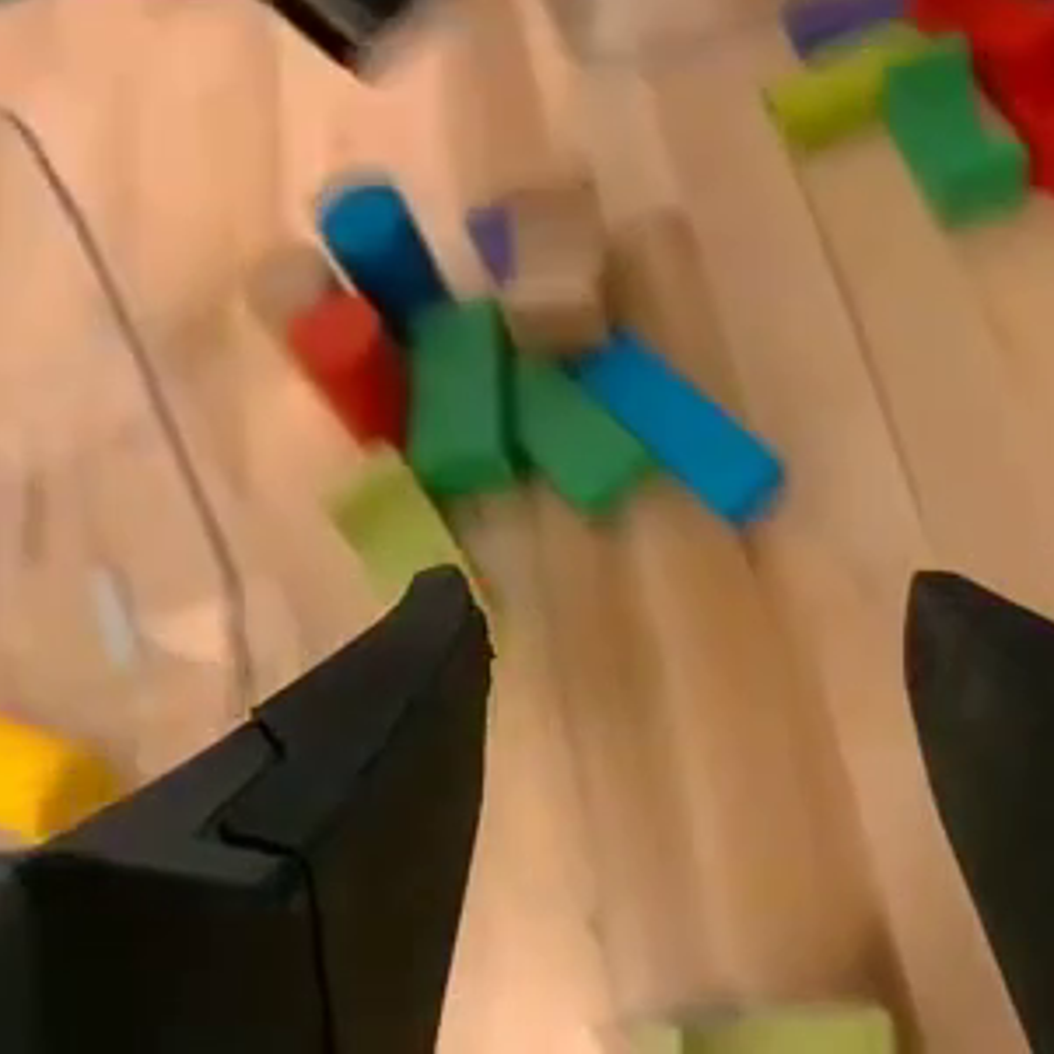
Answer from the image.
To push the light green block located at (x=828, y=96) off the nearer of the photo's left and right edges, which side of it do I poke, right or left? Left
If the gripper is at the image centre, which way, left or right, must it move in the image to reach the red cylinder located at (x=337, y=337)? Left
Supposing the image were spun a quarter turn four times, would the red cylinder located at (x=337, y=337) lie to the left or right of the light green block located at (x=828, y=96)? Left
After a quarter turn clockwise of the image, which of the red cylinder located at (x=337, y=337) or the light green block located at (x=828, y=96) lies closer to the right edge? The light green block
